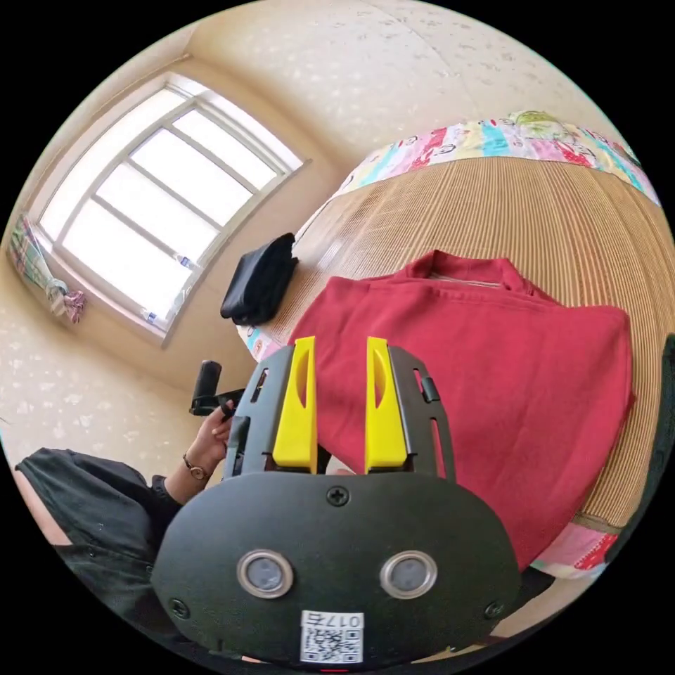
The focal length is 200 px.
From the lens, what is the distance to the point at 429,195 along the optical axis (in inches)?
19.03

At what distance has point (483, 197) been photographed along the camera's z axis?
0.344m

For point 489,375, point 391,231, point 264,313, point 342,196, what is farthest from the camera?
point 342,196

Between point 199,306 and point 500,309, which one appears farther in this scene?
point 199,306

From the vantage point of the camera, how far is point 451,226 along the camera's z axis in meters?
0.378

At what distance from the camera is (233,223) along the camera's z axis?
1271 mm

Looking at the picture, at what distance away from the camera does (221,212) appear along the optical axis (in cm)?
123.6

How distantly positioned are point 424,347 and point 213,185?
191.7 cm

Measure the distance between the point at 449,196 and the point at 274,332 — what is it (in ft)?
2.333

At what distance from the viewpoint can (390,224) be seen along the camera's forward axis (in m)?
0.534

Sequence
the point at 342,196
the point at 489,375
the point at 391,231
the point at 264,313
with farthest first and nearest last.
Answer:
the point at 342,196 > the point at 264,313 > the point at 391,231 > the point at 489,375

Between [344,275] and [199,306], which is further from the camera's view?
[199,306]

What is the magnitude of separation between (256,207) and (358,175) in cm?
81.7

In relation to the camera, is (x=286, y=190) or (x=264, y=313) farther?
(x=286, y=190)

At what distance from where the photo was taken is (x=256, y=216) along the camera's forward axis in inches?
50.54

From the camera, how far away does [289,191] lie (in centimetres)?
134.4

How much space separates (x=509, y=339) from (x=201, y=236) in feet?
6.073

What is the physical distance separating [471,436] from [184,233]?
190.2 centimetres

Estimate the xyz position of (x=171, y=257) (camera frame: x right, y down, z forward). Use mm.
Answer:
(-1275, -658, 1106)

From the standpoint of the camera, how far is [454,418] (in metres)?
0.203

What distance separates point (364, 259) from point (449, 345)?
382 millimetres

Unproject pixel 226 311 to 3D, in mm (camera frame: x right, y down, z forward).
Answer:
(-463, -131, 742)

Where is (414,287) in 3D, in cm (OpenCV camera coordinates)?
(13.7, -9.8, 32.0)
